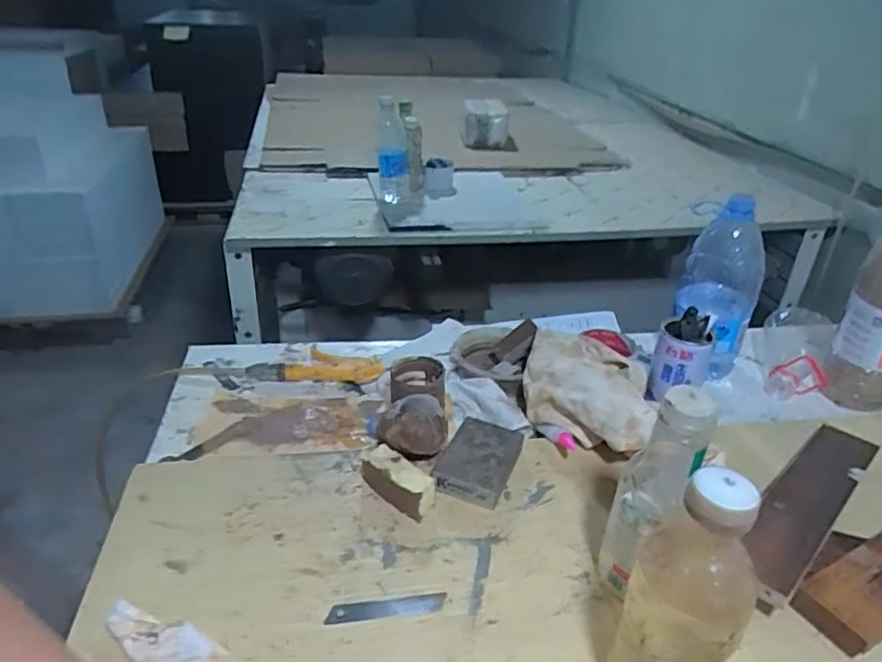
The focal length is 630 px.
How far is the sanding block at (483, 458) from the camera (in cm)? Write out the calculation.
Endpoints: (490, 423), (462, 500)
Physical size: about 8.7 cm
Apparent size = sqrt((490 - 462)^2 + (500 - 423)^2) = 82 px
Distance from the camera = focal length * physical size / apparent size = 630 * 8.7 / 82 = 66.8 cm
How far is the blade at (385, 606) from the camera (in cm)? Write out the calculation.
Endpoints: (326, 615), (444, 602)
Physical size: about 9.9 cm
Apparent size = sqrt((444 - 326)^2 + (615 - 602)^2) = 119 px
Distance from the camera = focal length * physical size / apparent size = 630 * 9.9 / 119 = 52.4 cm
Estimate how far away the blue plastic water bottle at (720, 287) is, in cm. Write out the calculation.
Endpoints: (757, 222), (709, 378)
Physical size: about 22.0 cm
Apparent size = sqrt((757 - 709)^2 + (378 - 222)^2) = 163 px
Distance from the camera = focal length * physical size / apparent size = 630 * 22.0 / 163 = 85.0 cm
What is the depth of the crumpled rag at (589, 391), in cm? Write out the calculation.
Endpoints: (523, 372), (656, 418)
Physical size: about 16.7 cm
Apparent size = sqrt((656 - 523)^2 + (418 - 372)^2) = 141 px
Distance from the camera = focal length * physical size / apparent size = 630 * 16.7 / 141 = 74.6 cm
